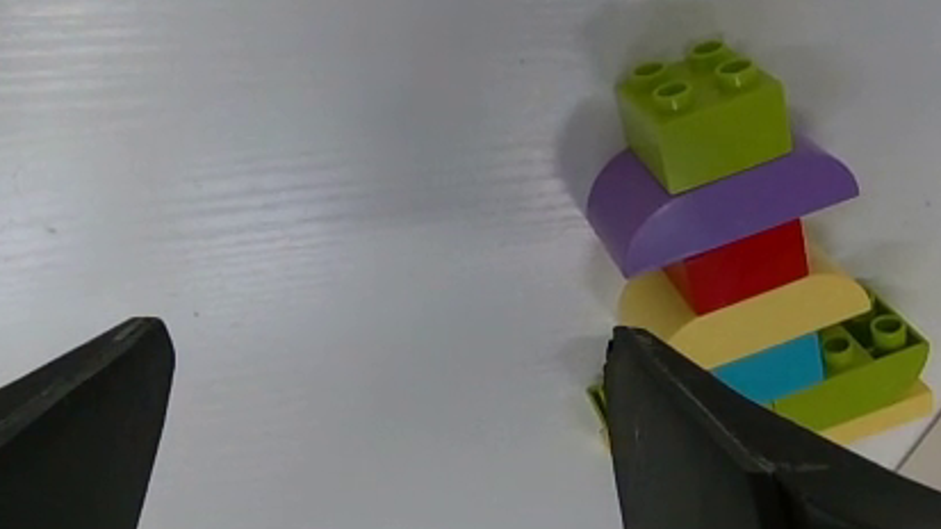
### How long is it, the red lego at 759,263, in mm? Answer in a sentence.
The length of the red lego at 759,263 is about 34 millimetres.

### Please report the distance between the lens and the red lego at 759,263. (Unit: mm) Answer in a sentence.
Measured from the camera, the red lego at 759,263 is 233 millimetres away.

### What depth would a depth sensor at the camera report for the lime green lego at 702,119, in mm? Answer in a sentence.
The depth of the lime green lego at 702,119 is 211 millimetres.

